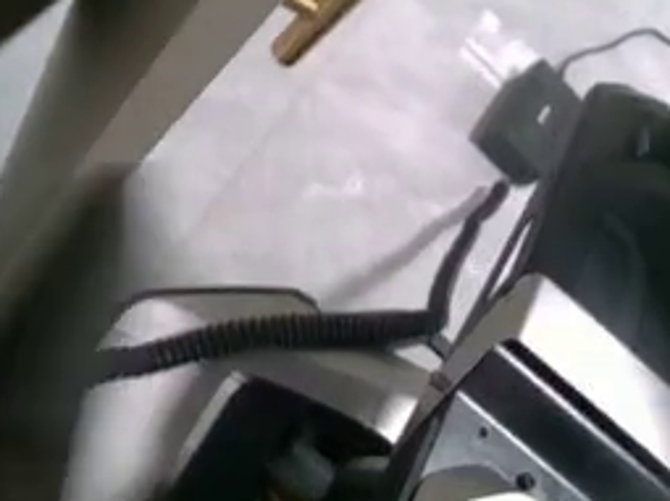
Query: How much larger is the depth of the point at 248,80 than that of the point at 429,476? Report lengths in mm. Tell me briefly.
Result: That's about 535 mm.
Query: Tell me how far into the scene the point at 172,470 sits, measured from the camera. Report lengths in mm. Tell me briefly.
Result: The point at 172,470 sits about 554 mm away.
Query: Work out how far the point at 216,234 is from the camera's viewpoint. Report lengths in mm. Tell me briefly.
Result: 878 mm.
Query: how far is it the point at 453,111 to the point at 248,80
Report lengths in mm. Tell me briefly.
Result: Looks like 342 mm.
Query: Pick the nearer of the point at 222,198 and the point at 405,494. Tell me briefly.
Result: The point at 405,494, I think.
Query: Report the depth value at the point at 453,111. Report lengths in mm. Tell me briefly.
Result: Somewhere near 1180 mm.
